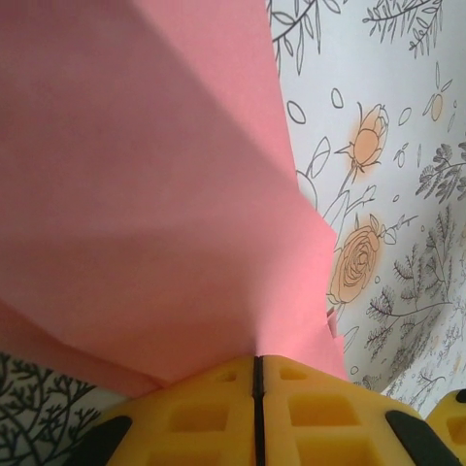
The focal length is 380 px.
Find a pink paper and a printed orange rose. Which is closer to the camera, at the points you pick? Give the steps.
Pink paper: at (124, 218), depth ~ 5.7 cm
Printed orange rose: at (355, 266), depth ~ 12.2 cm
Compare the depths: 5.7 < 12.2
Closer: pink paper
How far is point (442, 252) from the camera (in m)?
0.187
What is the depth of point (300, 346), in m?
0.107
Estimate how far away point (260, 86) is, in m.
0.071
